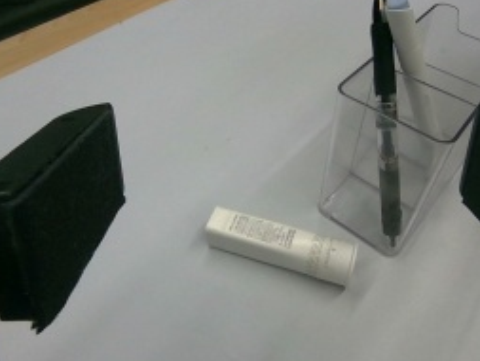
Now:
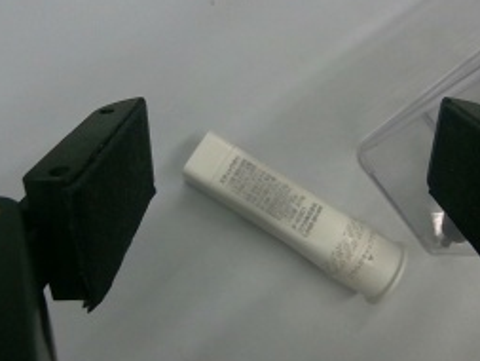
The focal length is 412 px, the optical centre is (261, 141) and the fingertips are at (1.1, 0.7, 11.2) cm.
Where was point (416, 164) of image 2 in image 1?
[362, 205]
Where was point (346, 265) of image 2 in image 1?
[319, 259]
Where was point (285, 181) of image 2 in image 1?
[269, 221]
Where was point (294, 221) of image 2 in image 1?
[279, 241]
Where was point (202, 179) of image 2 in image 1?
[217, 231]
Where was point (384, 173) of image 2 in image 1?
[340, 215]
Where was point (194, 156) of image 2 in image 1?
[210, 220]
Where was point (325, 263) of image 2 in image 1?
[308, 267]
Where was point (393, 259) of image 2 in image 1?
[349, 247]
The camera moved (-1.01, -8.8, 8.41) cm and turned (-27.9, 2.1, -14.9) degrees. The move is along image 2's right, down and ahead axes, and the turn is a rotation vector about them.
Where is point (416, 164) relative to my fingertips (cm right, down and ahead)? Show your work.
In image 1: (362, 205)
Lens distortion: small
Without the rotation = (362, 205) rotated by (27.9, -2.1, 14.9) degrees = (355, 25)
Parallax in y = 25 − 164 = -139 px
Pixels from centre = 25 − 141 = -116 px
Depth = (focal length × move down − pixels from centre × move ahead) / parallax = (412 × (-8.8) − (-116) × 8.41) / (-139) = (-3625.6 − (-975.56)) / (-139) = -2650.04 / (-139) = 19.1 cm
Right of the camera = (x − centre x) × depth / focal length = (416 − 261) × 19.1 / 412 = 7.2 cm
Down from the camera = (y − centre y) × depth / focal length = (164 − 141) × 19.1 / 412 = 1.1 cm
Offset = (right, down, depth) − fingertips = (7.2, 1.1, 19.1) − (1.1, 0.7, 11.2) = (6.1, 0.4, 7.9) cm
Between the fingers? no
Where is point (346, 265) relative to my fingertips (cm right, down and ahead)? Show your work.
In image 1: (319, 259)
Lens distortion: small
Without the rotation = (319, 259) rotated by (27.9, -2.1, 14.9) degrees = (297, 65)
Parallax in y = 65 − 265 = -200 px
Pixels from centre = 65 − 141 = -76 px
Depth = (focal length × move down − pixels from centre × move ahead) / parallax = (412 × (-8.8) − (-76) × 8.41) / (-200) = (-3625.6 − (-639.16)) / (-200) = -2986.44 / (-200) = 14.9 cm
Right of the camera = (x − centre x) × depth / focal length = (346 − 261) × 14.9 / 412 = 3.1 cm
Down from the camera = (y − centre y) × depth / focal length = (265 − 141) × 14.9 / 412 = 4.5 cm
Offset = (right, down, depth) − fingertips = (3.1, 4.5, 14.9) − (1.1, 0.7, 11.2) = (2.0, 3.8, 3.7) cm
Between the fingers? no
